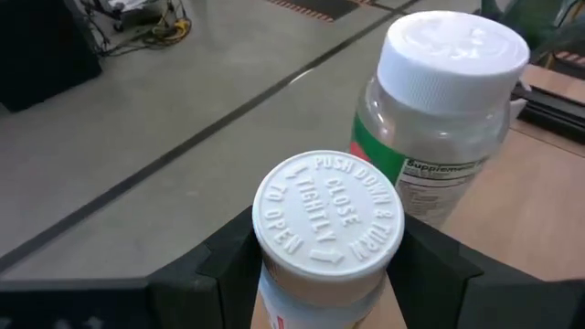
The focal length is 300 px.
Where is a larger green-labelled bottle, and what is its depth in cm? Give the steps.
Position in the image: (441, 120)
Endpoints: (375, 72), (500, 144)
Size in the image = √((500 - 375)² + (144 - 72)²) = 144 px
Actual size ≈ 5.5 cm
Depth = focal length × actual size / size in the image = 300 × 5.5 / 144 = 11.5 cm
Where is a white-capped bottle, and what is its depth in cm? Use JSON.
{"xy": [328, 224], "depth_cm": 7.4}
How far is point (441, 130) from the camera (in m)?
0.109
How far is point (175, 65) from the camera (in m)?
2.143
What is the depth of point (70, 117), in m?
1.787
